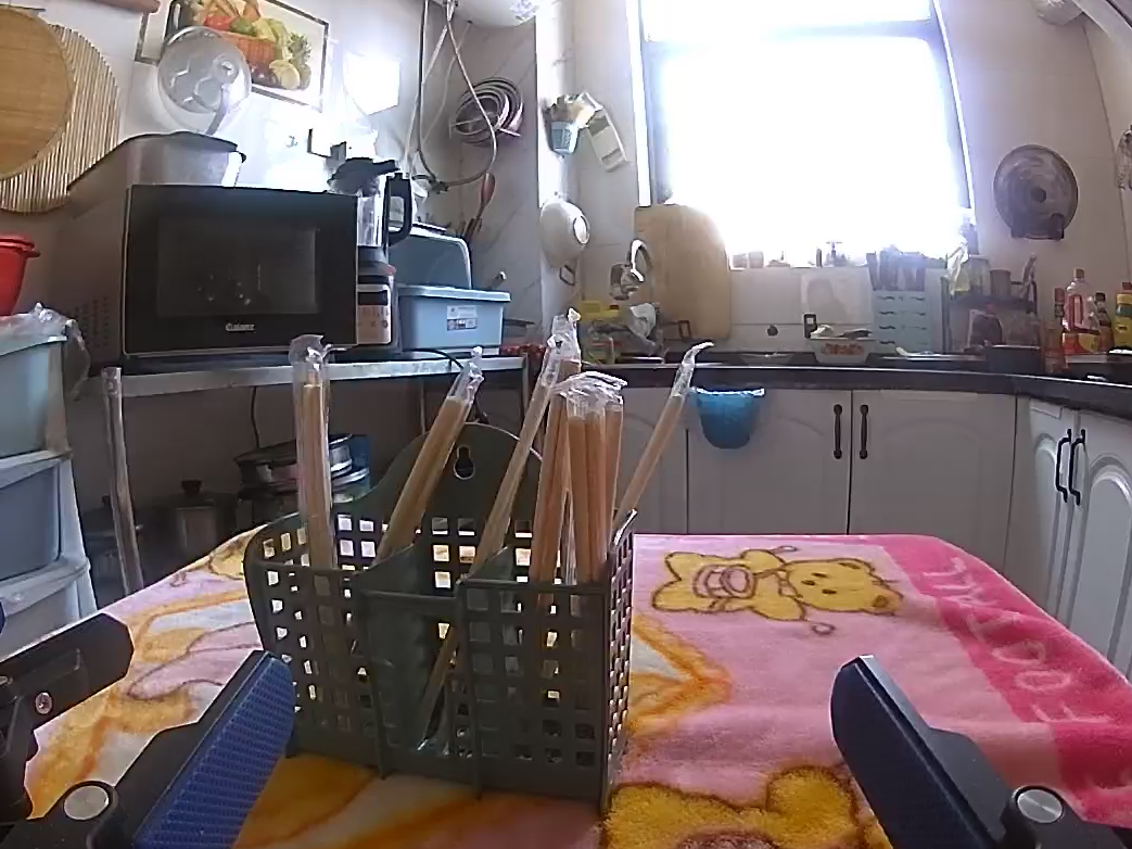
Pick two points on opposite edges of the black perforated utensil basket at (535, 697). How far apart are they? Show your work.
True span ≈ 17.3 cm
Opposite edges: (413, 773), (471, 425)
Span in pixels = sqrt((471 - 413)^2 + (773 - 425)^2) = 353 px
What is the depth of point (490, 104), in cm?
185.4
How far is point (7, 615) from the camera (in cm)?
62.0
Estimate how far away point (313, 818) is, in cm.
25.6
